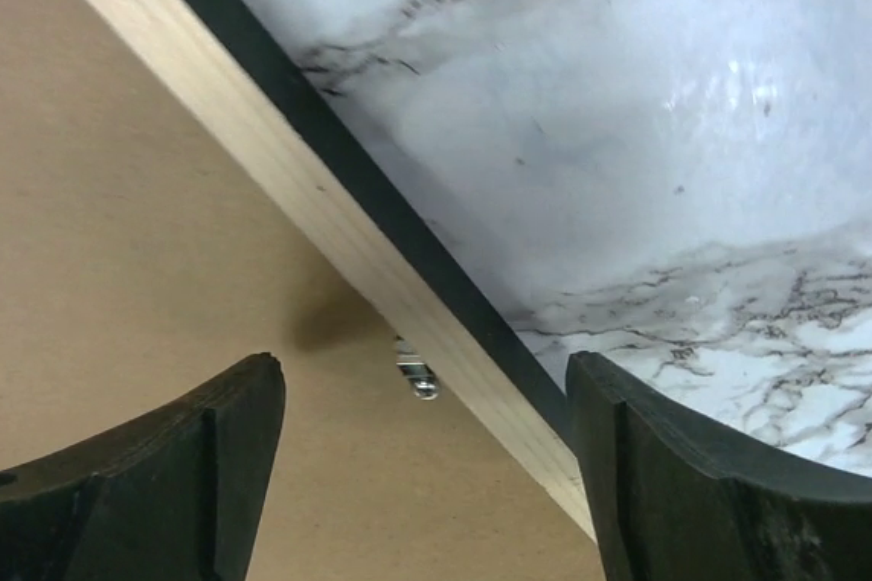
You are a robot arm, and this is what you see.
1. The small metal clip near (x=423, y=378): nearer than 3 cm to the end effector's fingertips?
yes
